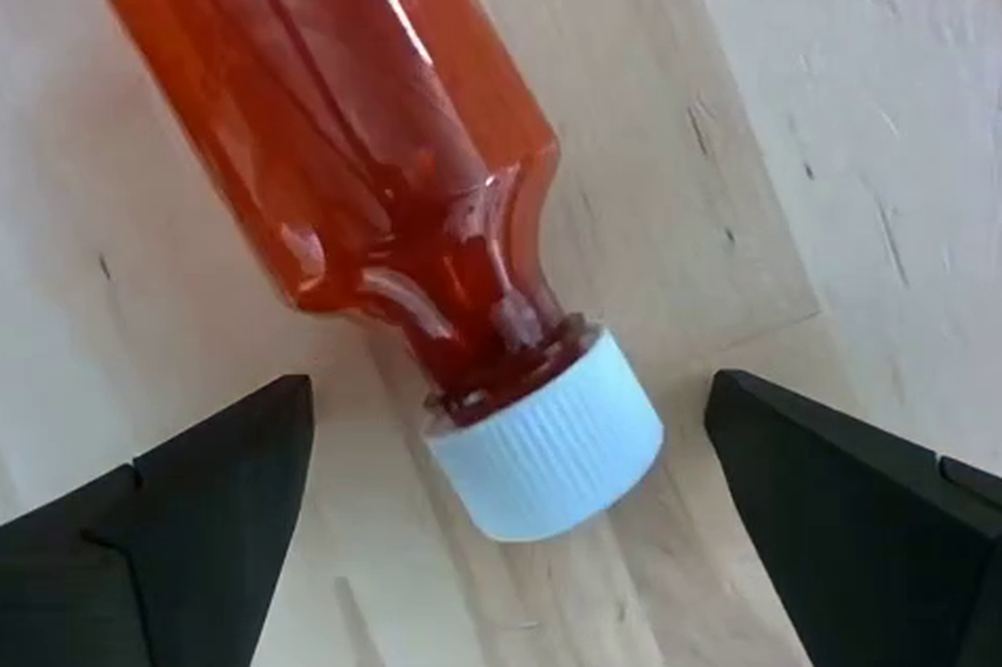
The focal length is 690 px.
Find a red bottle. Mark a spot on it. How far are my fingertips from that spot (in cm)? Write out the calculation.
Where the fingertips would meet: at (532, 411), depth ≈ 10.9 cm
Red bottle: at (348, 152), depth ≈ 8.5 cm
Forward = object depth - fingertip depth = 8.5 - 10.9 = -2.4 cm
Right of the fingertips ≈ -2.5 cm
Down from the fingertips ≈ -3.6 cm
Distance = √(forward² + right² + down²) = √((-2.4)² + (-2.5)² + (-3.6)²) = 5.0 cm
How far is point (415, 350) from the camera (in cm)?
9.5
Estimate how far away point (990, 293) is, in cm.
11.0
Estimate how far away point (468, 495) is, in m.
0.098
